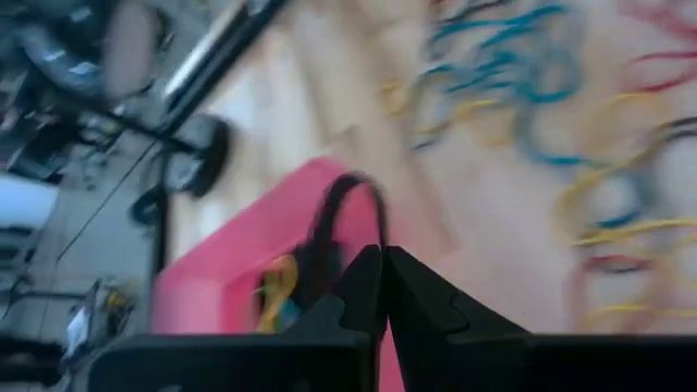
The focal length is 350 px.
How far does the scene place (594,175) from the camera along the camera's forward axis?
0.191m

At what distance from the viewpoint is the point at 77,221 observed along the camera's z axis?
388.2 cm

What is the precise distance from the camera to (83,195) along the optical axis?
402.5cm

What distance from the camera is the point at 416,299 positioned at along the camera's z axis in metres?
0.072

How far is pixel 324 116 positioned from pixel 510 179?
0.674ft

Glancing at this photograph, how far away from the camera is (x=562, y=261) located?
0.191 meters

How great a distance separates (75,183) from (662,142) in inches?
217.96

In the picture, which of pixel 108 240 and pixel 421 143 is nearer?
pixel 421 143

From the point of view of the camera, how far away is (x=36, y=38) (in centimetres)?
31.6

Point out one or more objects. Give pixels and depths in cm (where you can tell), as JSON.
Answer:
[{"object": "black rubber band", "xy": [343, 207]}, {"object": "bin", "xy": [241, 284], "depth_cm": 37.3}]

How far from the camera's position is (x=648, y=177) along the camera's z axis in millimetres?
176

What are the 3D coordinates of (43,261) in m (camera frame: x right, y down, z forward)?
(-3.674, 0.746, 4.152)

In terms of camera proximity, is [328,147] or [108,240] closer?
[328,147]

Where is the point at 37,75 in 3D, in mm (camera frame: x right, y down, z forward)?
(-291, -115, 324)

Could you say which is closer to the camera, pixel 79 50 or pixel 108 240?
pixel 79 50

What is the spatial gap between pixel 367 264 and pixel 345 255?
0.197 m

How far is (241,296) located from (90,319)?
310.6 centimetres

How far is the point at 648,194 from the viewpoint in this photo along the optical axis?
174 mm
